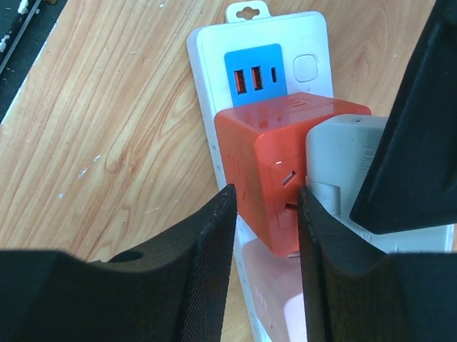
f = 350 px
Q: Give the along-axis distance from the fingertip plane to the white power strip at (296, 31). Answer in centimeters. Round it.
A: 10 cm
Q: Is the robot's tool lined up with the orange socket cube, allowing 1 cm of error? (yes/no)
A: No
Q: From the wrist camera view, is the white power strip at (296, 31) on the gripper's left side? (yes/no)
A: No
